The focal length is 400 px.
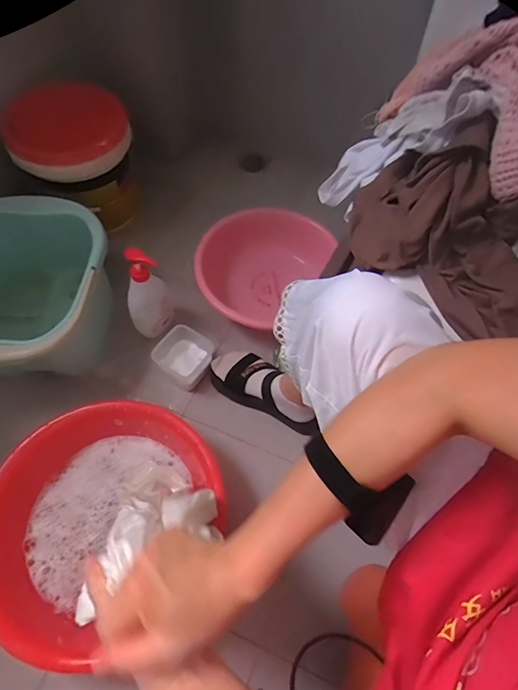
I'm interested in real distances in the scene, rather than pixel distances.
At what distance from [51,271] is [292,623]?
2.777 ft

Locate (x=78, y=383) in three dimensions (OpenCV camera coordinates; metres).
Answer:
(-0.385, 0.083, 0.850)

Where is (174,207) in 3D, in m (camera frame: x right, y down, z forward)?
(-0.323, -0.529, 1.528)

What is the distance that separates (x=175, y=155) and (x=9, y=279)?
0.76m

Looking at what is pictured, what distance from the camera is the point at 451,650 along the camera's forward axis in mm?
339

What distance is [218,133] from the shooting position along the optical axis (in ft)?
4.16

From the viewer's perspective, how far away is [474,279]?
0.48m

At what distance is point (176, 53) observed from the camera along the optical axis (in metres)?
1.12

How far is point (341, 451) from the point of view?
0.33m

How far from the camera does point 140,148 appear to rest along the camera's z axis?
4.244ft

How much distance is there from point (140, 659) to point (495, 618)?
29.7cm

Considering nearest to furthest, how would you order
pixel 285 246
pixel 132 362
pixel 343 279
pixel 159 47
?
1. pixel 343 279
2. pixel 132 362
3. pixel 285 246
4. pixel 159 47

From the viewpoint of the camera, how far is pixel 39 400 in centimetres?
85.1

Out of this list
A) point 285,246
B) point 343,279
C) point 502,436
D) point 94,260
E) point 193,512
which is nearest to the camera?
point 502,436

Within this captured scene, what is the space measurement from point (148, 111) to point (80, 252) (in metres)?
0.64

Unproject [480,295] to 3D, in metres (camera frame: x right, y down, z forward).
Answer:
(0.265, -0.059, 0.477)

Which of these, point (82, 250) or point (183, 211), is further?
point (183, 211)

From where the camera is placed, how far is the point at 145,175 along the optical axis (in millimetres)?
1432

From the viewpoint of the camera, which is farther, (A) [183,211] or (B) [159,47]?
(A) [183,211]

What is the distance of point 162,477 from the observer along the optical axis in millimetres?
747

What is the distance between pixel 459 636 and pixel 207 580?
222mm

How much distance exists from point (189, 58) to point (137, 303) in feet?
2.60

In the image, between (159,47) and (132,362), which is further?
(159,47)
